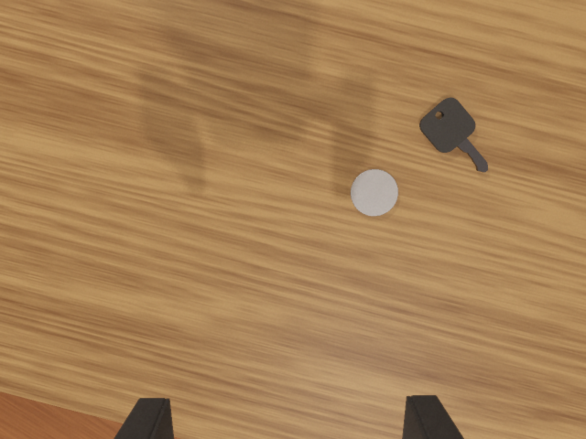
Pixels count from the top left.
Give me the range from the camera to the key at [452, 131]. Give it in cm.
Roughly 19 cm from the viewpoint.

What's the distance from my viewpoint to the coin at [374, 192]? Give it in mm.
About 202 mm.

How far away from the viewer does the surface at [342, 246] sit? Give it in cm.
The surface at [342, 246] sits about 21 cm away.

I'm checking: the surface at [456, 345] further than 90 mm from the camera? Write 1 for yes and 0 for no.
1

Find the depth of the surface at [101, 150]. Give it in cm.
Estimated at 21 cm.

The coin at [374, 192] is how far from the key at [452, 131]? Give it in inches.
Best guess: 2 in.

